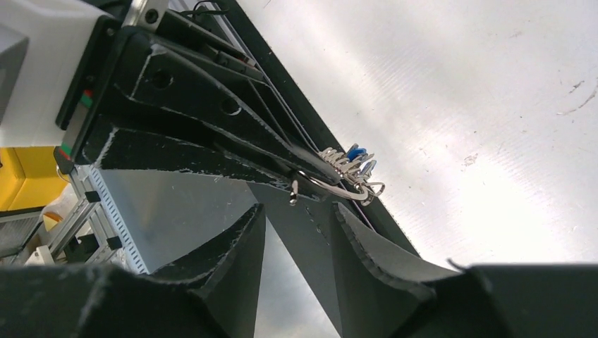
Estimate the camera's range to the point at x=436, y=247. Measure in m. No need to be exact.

About 0.37 meters from the camera.

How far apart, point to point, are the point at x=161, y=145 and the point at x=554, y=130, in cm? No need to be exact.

My estimate is 37 centimeters.

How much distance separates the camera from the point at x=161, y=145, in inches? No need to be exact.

Looks like 5 inches.

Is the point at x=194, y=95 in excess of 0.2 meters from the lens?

no

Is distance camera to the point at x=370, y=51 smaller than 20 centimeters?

no

